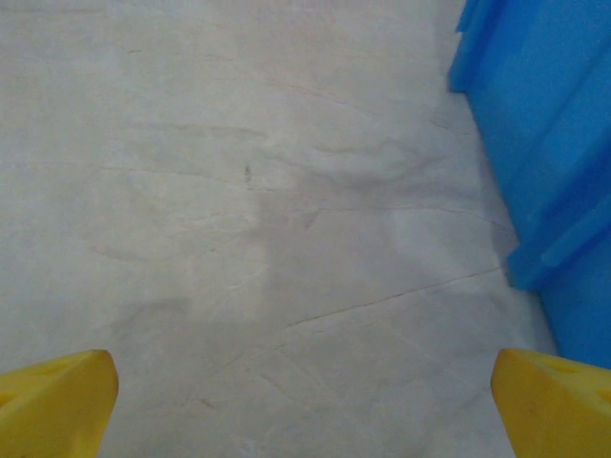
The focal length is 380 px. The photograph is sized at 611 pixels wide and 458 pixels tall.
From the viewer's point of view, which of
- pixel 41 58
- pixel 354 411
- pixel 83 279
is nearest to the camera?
pixel 354 411

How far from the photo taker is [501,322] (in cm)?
15.2

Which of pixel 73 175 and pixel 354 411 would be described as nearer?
pixel 354 411

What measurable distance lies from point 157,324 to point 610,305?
159 millimetres

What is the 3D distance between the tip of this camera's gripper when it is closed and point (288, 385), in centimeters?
4.8

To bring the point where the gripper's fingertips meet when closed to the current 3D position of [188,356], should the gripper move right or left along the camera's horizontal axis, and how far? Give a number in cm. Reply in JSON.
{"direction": "left", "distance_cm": 4.3}

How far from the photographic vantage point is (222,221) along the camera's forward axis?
175mm

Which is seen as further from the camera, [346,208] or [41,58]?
[41,58]

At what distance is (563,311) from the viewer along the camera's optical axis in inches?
5.63

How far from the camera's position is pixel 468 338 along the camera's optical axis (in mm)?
148

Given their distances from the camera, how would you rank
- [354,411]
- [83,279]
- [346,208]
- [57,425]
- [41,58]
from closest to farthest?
[57,425] < [354,411] < [83,279] < [346,208] < [41,58]

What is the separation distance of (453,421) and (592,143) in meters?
0.105

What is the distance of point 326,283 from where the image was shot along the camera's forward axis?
0.159m

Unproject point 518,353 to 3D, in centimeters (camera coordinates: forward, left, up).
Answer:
(8.4, -5.0, -2.8)

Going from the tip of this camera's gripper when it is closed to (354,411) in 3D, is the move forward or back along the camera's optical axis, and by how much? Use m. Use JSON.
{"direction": "forward", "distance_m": 0.039}

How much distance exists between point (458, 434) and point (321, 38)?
0.830 ft

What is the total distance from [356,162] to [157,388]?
0.140 m

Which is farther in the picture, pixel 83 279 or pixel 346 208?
pixel 346 208

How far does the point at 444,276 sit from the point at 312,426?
0.083 m

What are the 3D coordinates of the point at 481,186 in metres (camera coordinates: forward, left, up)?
(0.194, -0.095, 0.023)

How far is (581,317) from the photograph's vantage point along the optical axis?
5.23 inches

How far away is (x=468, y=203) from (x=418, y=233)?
34 mm

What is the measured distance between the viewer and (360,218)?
179 mm

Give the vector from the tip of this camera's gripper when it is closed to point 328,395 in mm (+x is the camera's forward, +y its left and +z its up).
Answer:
(41, -10, -24)

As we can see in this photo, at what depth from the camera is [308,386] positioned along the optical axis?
13.5 centimetres

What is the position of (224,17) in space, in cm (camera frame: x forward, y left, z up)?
(27.8, 5.6, 15.9)

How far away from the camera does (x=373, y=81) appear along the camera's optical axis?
0.792 ft
